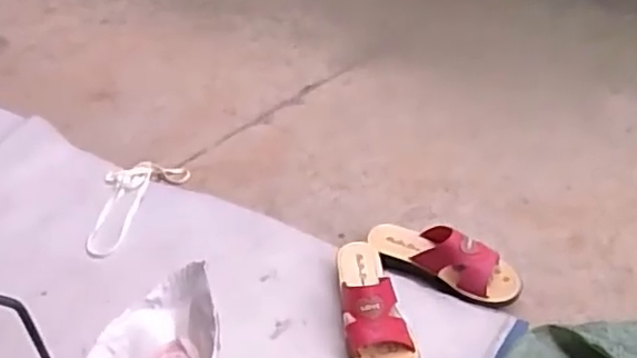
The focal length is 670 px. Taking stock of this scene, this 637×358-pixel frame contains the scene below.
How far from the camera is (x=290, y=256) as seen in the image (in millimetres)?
1013

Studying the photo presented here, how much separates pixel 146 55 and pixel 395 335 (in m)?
1.028

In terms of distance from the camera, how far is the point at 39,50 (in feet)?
5.443

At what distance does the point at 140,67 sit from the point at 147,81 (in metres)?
0.084

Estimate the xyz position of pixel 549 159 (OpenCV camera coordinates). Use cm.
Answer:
(41.2, -3.4, 121.7)

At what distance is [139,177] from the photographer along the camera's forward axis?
4.049 feet

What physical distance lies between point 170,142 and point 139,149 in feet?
0.201

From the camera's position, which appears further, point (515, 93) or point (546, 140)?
point (515, 93)

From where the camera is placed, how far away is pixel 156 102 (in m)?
1.420

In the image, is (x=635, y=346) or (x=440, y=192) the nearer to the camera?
(x=635, y=346)

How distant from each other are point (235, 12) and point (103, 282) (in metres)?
0.976

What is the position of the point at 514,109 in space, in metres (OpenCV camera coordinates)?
(0.397, -0.141, 1.386)

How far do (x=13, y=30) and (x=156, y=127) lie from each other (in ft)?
2.279

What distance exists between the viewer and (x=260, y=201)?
1178 millimetres

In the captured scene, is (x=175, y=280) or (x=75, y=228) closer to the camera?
(x=175, y=280)

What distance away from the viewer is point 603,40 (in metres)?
1.553

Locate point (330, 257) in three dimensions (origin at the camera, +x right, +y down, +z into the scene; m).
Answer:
(0.018, 0.119, 1.015)

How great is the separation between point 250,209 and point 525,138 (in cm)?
54.7

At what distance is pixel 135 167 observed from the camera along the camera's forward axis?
1252mm

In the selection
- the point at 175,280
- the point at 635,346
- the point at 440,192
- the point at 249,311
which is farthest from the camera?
the point at 440,192

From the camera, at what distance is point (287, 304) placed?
0.977 meters

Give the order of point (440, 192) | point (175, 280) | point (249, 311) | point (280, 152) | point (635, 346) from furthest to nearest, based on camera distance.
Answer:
point (280, 152)
point (440, 192)
point (249, 311)
point (635, 346)
point (175, 280)

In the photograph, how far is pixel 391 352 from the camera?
87.0 cm
